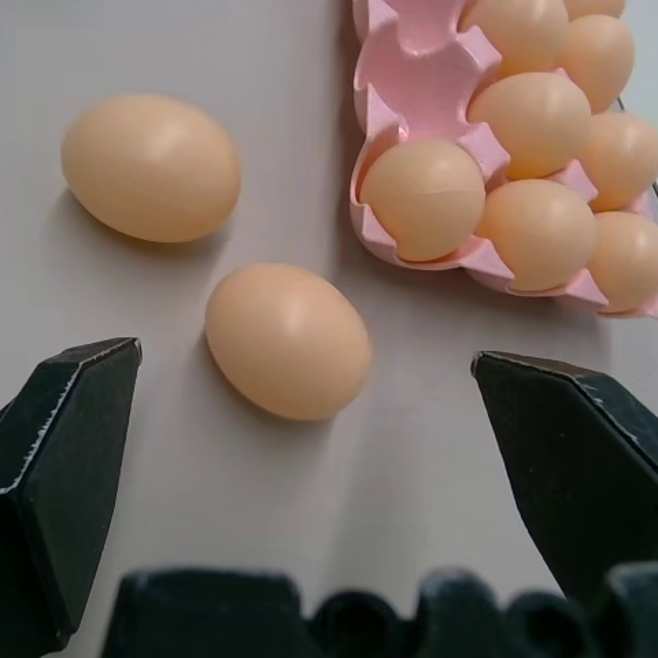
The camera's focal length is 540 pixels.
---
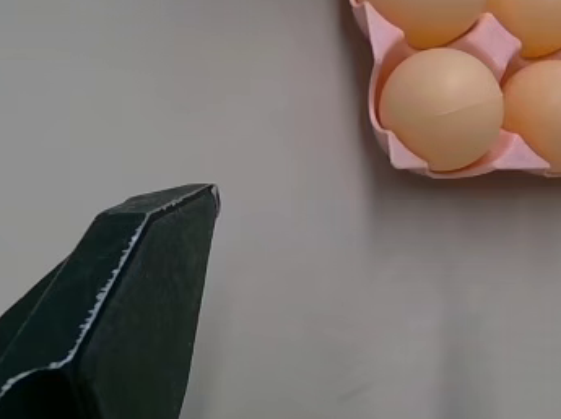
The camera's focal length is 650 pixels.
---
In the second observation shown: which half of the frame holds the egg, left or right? right
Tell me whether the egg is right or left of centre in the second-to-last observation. left
